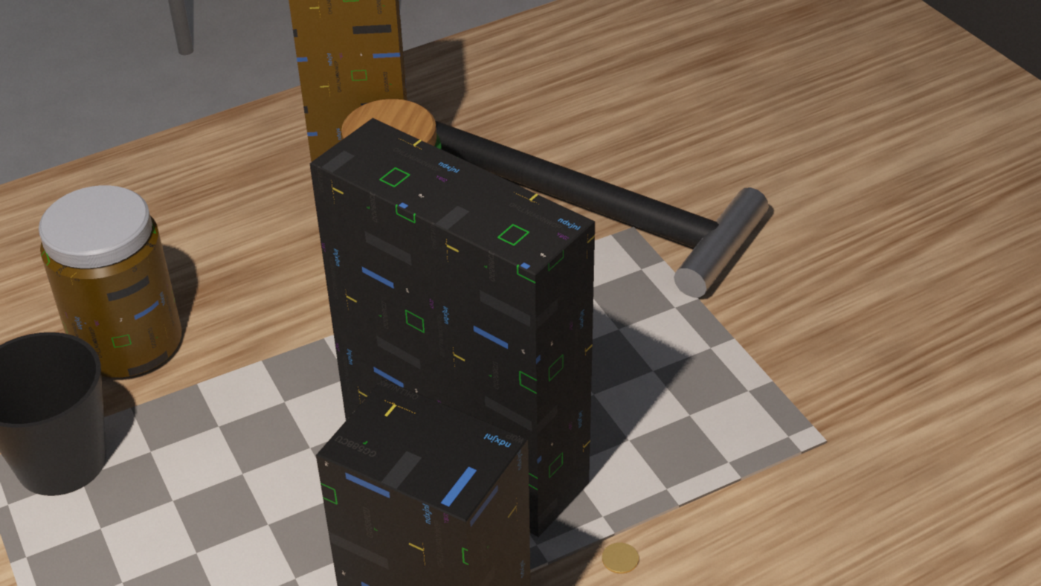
lens-to-jar at x=111, y=277 distance - 100 centimeters
the jar at x=111, y=277 est. width - 8 centimeters
closer: the coin at x=620, y=558 or the hammer at x=623, y=205 - the coin
physical length of the jar at x=111, y=277 - 14 centimeters
